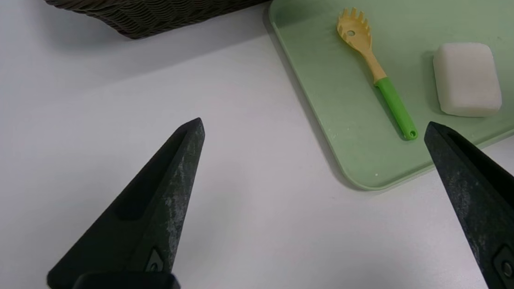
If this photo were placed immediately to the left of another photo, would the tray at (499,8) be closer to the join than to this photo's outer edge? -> yes
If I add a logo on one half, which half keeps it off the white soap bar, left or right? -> left
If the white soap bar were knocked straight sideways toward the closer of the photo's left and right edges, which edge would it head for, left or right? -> right
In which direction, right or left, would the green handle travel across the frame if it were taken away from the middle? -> right
